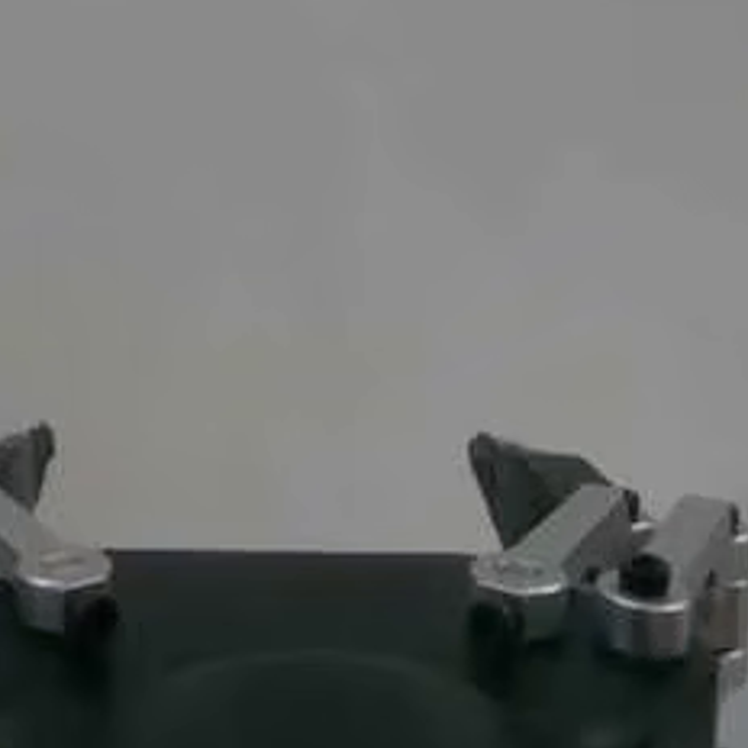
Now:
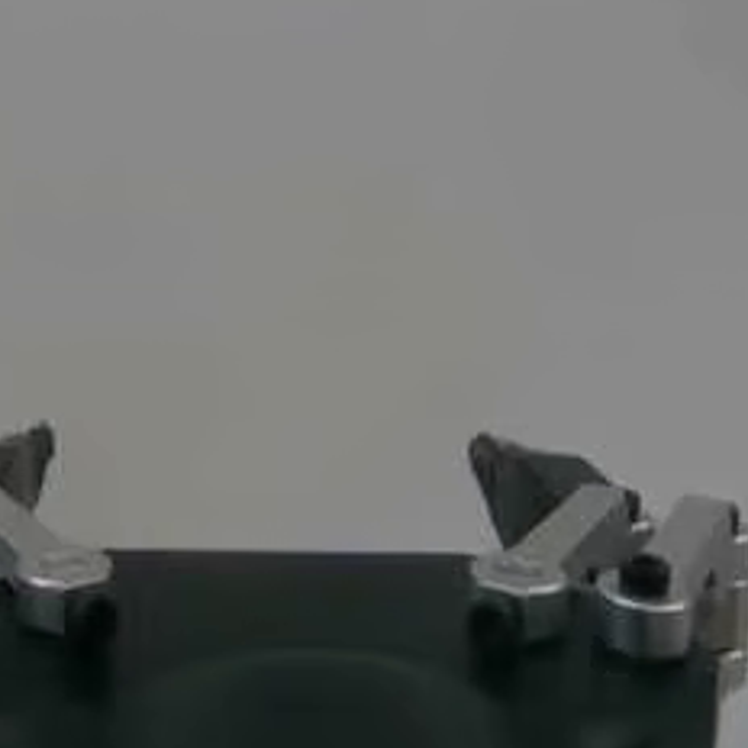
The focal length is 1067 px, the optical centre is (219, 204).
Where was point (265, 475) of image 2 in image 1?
[188, 394]
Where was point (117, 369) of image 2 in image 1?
[48, 289]
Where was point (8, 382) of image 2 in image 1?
out of view
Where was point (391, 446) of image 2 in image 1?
[309, 369]
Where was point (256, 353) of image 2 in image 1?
[182, 277]
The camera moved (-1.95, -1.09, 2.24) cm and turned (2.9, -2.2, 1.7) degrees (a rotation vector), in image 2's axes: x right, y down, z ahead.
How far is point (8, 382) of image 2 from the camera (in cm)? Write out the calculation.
Same point in image 1: out of view, so can't triangulate
Estimated depth ≈ 76.3 cm
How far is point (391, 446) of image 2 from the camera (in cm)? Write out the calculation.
Same point in image 1: (309, 369)
Lens distortion: small
Without the rotation = (309, 369) rotated by (-2.9, 2.2, -1.7) degrees = (357, 422)
Disparity in x = 357 − 391 = -34 px
Pixels from centre = 357 − 219 = 138 px
Depth = (focal length × move right − pixels from centre × move ahead) / disparity = (1067 × (-1.95) − 138 × 2.24) / (-34) = (-2080.65 − 309.12) / (-34) = -2389.77 / (-34) = 70.3 cm
